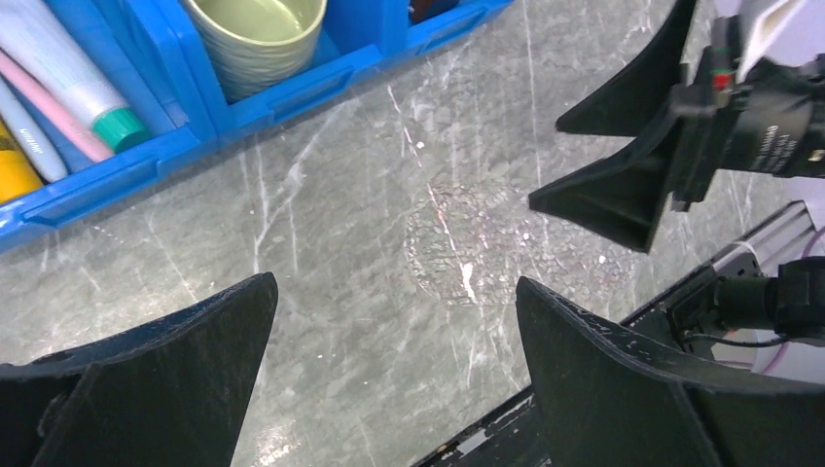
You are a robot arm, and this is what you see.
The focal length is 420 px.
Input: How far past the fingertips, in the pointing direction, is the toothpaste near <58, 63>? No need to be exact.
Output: 17 cm
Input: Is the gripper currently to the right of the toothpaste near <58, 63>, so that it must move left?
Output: yep
